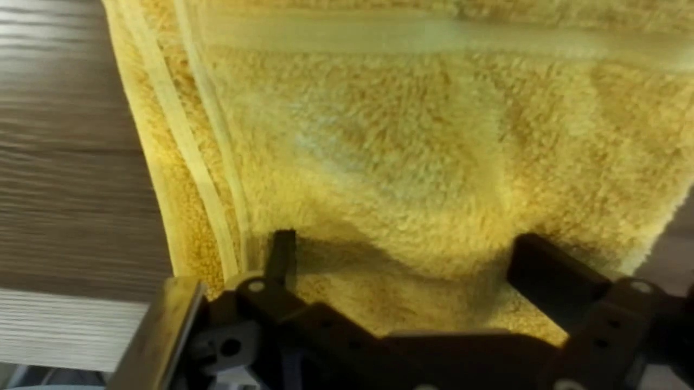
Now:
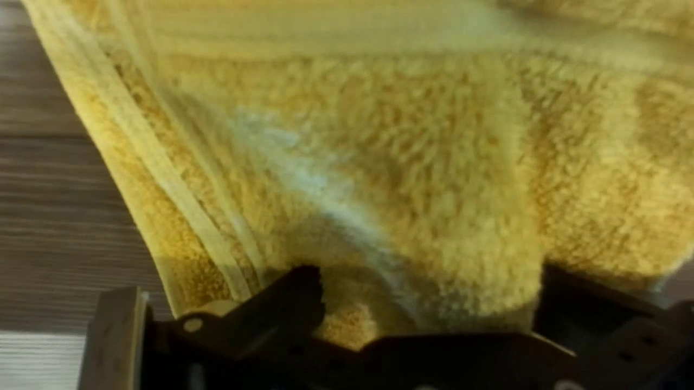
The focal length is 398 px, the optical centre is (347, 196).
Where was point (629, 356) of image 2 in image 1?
on the gripper
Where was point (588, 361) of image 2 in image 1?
on the gripper
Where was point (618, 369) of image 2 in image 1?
on the gripper
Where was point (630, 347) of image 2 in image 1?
on the gripper
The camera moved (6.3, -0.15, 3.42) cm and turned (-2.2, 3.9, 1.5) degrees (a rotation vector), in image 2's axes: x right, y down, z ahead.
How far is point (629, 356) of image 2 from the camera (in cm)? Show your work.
Same point in image 1: it moves with the camera, so can't triangulate
Depth by eye ≈ 7.7 cm
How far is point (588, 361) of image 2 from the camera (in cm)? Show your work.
Same point in image 1: it moves with the camera, so can't triangulate
Depth by eye ≈ 7.5 cm
